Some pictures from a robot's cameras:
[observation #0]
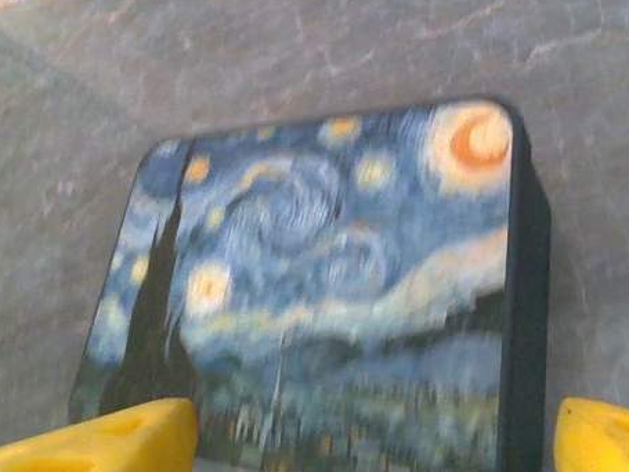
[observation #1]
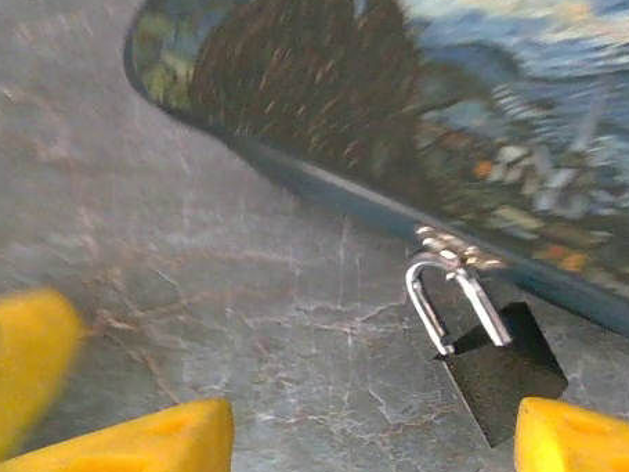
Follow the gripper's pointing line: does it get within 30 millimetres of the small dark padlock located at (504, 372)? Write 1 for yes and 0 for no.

0

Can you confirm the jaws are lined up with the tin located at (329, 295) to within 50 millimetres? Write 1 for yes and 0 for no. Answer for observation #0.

1

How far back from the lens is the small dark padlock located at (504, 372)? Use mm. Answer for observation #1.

It's roughly 149 millimetres from the lens.

